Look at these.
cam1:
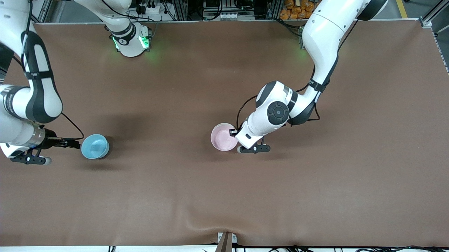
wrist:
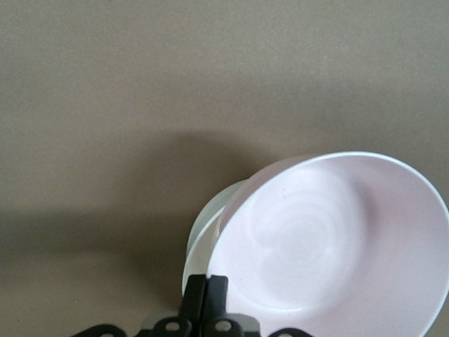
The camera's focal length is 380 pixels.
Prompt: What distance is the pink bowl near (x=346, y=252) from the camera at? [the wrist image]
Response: 8.3in

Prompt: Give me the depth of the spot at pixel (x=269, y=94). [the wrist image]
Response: 9.1in

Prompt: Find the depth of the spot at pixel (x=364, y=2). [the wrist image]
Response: 9.1in

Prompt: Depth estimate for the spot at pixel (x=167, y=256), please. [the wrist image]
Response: 9.4in

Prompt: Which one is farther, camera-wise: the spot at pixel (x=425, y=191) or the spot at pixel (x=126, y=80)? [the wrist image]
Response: The spot at pixel (x=126, y=80)

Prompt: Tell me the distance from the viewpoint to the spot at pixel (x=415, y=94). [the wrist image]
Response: 10.1in

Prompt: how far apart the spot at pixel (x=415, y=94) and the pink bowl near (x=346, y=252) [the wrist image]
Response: 4.9in

